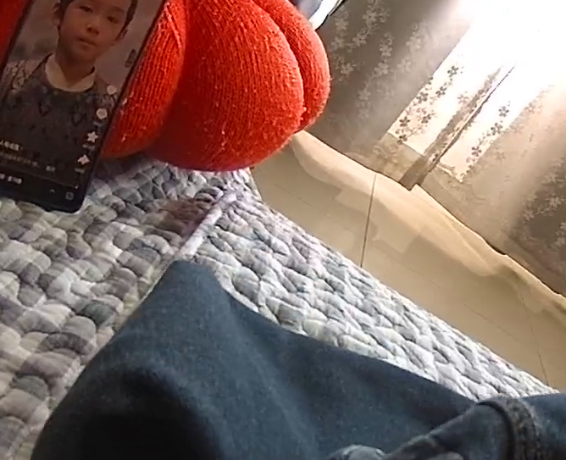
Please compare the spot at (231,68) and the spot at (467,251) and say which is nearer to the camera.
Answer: The spot at (231,68)
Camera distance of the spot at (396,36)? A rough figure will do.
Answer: 1.8m
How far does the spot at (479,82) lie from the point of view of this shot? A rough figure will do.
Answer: 1.8m
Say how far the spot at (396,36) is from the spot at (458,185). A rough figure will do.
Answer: 0.5m
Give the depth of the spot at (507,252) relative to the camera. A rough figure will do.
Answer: 2.0m
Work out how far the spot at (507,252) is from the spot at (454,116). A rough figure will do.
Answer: 0.5m
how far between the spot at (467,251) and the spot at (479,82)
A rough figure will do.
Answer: 0.5m
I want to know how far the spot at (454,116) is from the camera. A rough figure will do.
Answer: 1.8m
